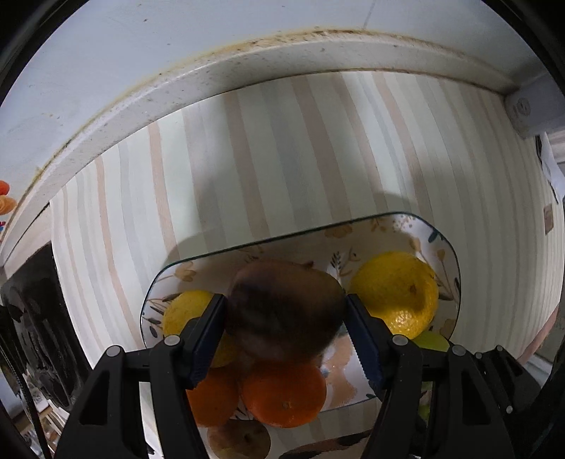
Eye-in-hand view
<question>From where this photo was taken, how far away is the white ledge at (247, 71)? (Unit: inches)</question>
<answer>About 5.5 in from the camera.</answer>
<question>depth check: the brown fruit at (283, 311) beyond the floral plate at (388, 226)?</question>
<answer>No.</answer>
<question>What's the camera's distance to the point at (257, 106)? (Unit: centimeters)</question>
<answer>Estimated at 15.9 cm.</answer>
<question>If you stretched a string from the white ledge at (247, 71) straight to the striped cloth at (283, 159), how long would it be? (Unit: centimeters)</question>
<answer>About 8.6 cm.</answer>
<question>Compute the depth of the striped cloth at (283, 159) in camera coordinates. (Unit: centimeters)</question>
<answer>Roughly 16.2 cm.</answer>
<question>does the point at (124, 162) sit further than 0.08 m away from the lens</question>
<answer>Yes.</answer>
